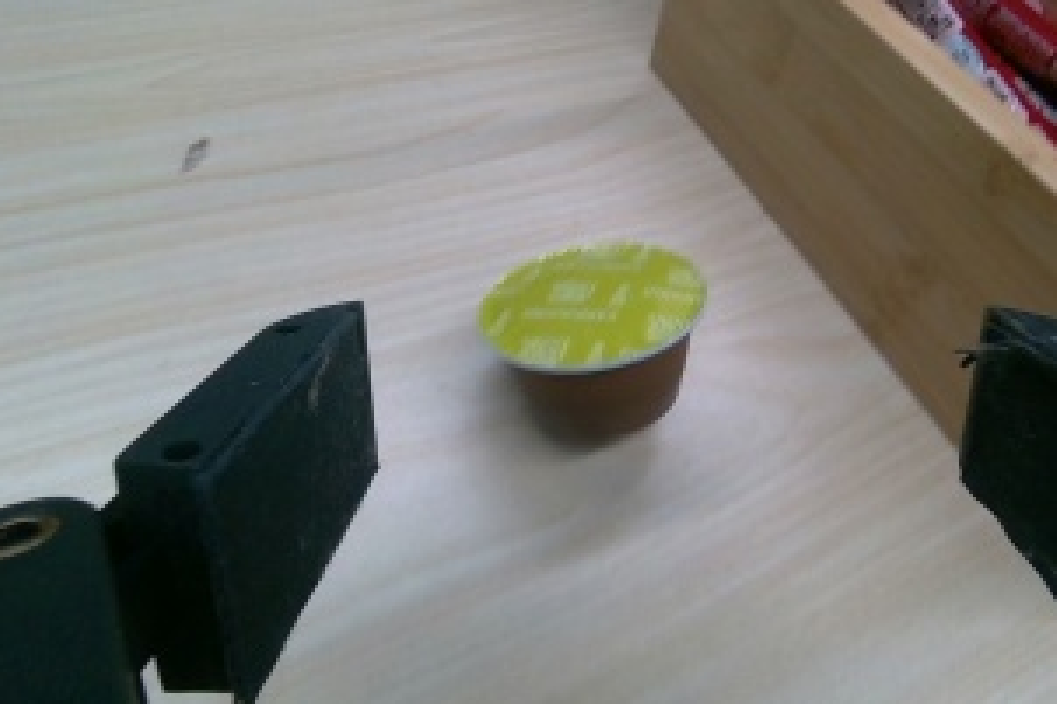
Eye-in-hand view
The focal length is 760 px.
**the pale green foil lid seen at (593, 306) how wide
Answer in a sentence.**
The width of the pale green foil lid seen at (593, 306) is 2.1 inches.

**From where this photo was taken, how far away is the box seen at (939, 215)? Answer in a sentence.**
The camera is separated from the box seen at (939, 215) by 7.5 inches.

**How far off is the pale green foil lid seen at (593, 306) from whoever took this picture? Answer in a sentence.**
The distance from the camera to the pale green foil lid seen at (593, 306) is 6.9 inches.

